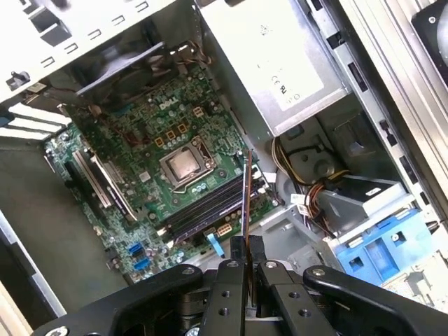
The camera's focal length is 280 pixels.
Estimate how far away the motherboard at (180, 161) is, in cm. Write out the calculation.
Real span ≈ 24.4 cm
Edge pixels: (79, 203), (240, 137)
Apparent span = sqrt((240 - 79)^2 + (203 - 137)^2) = 174 px
Distance = focal length * real span / apparent span = 280 * 24.4 / 174 = 39.3 cm
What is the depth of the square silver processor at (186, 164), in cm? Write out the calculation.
Real span ≈ 6.8 cm
Edge pixels: (167, 177), (208, 151)
Apparent span = sqrt((208 - 167)^2 + (177 - 151)^2) = 49 px
Distance = focal length * real span / apparent span = 280 * 6.8 / 49 = 38.9 cm
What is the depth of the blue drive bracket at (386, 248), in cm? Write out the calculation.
Real span ≈ 4.4 cm
Edge pixels: (374, 226), (400, 272)
Apparent span = sqrt((400 - 374)^2 + (272 - 226)^2) = 53 px
Distance = focal length * real span / apparent span = 280 * 4.4 / 53 = 23.2 cm
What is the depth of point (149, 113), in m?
0.383
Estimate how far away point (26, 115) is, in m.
0.293
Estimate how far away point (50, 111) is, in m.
0.312
